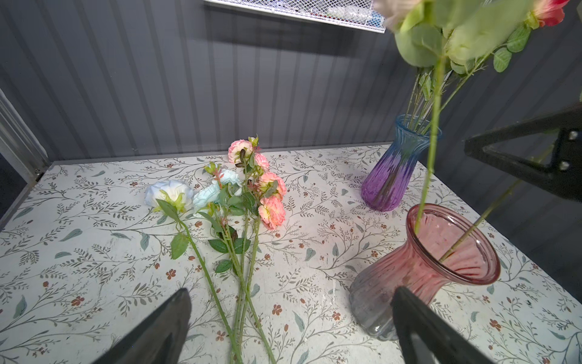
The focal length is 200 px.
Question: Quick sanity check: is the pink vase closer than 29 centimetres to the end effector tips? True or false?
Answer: True.

